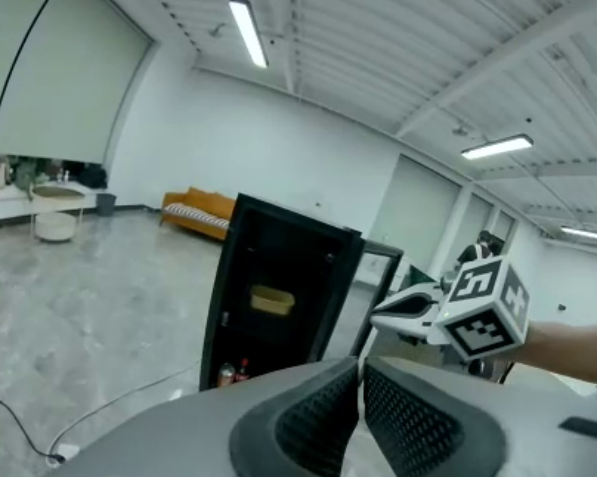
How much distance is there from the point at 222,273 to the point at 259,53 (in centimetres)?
295.1

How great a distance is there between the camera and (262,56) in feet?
8.073

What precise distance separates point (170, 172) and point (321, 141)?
2762 millimetres

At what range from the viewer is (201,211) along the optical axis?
3654 mm

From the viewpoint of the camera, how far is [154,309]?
5.429 ft

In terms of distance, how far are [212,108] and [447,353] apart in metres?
4.753

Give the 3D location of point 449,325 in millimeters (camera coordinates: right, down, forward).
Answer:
(138, 83, 167)

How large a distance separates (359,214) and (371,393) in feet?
13.353

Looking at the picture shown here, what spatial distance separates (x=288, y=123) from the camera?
383.9 cm

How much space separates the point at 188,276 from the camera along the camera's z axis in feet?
7.648

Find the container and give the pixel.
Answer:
(274, 302)

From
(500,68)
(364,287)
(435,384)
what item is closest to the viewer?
(435,384)

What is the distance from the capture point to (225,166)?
395.1 cm

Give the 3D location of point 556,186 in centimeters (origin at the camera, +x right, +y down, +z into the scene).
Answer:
(426.0, -99.9, 214.7)

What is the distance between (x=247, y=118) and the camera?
384.8 centimetres

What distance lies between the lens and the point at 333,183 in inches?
154.63

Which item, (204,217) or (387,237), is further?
(387,237)

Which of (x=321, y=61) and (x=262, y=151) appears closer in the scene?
(x=321, y=61)
